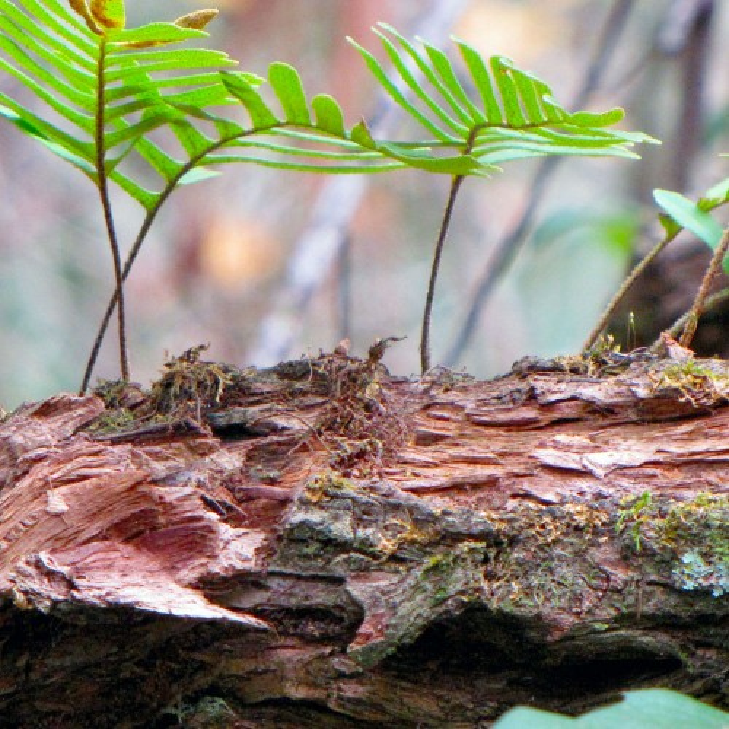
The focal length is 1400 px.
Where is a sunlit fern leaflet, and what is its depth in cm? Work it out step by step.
Location: (493, 111)
Opposite edges: (350, 41), (636, 155)
Size in pixels = √((636 - 350)² + (155 - 41)²) = 308 px
True size ≈ 6.4 cm
Depth = focal length × true size / size in pixels = 1400 × 6.4 / 308 = 29.1 cm
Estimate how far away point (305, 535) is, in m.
0.260
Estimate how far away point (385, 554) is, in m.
0.256
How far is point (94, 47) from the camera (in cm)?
27.7
